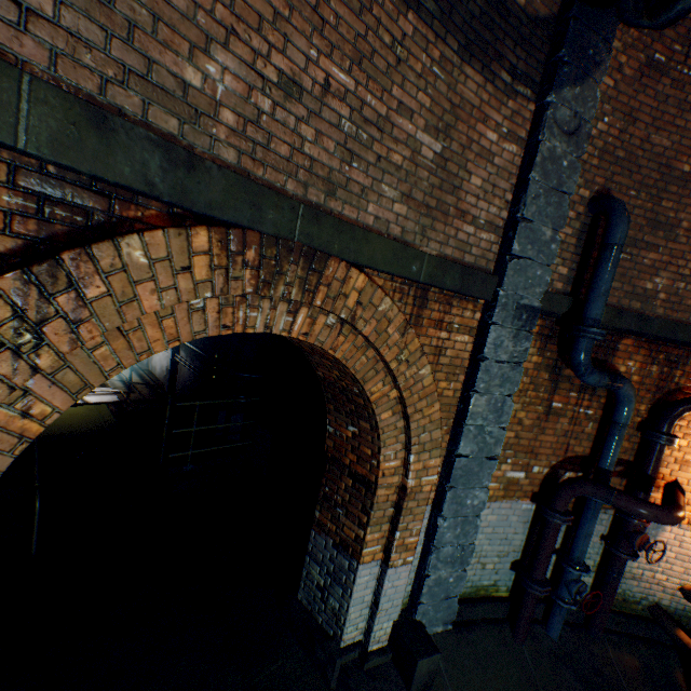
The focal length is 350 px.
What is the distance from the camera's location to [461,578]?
439 centimetres

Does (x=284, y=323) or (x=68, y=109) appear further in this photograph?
(x=284, y=323)

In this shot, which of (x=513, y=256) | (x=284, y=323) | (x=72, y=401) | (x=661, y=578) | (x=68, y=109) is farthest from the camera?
(x=661, y=578)

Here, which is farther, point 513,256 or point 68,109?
point 513,256

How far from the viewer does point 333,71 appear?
7.80 ft

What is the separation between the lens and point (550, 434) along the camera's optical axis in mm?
4617

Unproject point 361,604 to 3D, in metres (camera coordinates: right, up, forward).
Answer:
(0.18, -3.05, 4.08)

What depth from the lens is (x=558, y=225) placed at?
3.81 metres

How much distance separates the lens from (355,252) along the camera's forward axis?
275 cm

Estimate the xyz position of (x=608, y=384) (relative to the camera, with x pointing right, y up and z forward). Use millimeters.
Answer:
(3151, -472, 4141)

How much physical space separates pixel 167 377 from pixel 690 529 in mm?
11066

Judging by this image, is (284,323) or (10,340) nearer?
(10,340)

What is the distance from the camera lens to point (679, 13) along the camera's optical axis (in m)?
2.59

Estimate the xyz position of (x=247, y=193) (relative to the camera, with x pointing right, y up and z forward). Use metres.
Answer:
(-0.58, 0.90, 2.04)

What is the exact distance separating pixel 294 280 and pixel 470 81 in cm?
260

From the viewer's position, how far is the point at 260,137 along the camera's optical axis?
213 centimetres

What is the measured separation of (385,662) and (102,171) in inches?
213

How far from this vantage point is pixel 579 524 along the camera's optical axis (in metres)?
4.62

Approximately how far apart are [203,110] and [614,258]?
4207 millimetres

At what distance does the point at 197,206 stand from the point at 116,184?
15.1 inches

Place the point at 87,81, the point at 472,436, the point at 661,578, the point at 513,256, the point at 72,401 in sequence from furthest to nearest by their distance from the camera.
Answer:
the point at 661,578 > the point at 472,436 > the point at 513,256 > the point at 72,401 > the point at 87,81

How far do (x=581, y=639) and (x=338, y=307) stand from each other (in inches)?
234

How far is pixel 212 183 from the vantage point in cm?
189
